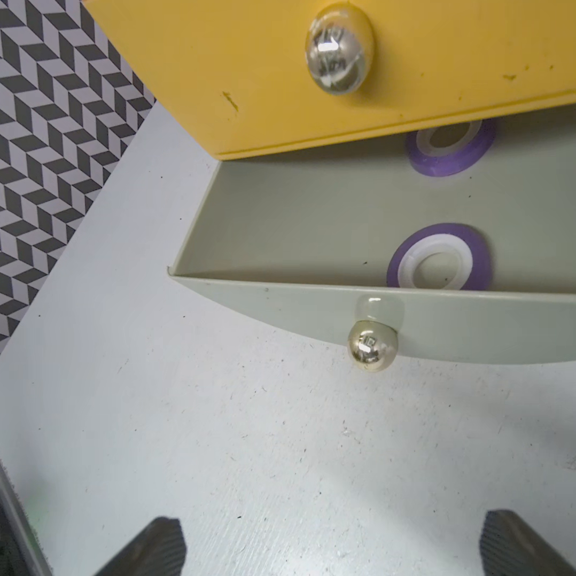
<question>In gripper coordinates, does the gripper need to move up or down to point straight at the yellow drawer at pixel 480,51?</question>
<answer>up</answer>
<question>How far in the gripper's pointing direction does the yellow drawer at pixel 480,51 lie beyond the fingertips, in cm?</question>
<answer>about 6.3 centimeters</answer>
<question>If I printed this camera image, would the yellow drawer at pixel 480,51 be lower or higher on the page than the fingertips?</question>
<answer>higher</answer>
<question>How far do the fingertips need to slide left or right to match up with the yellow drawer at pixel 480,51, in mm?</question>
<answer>right 46 millimeters</answer>
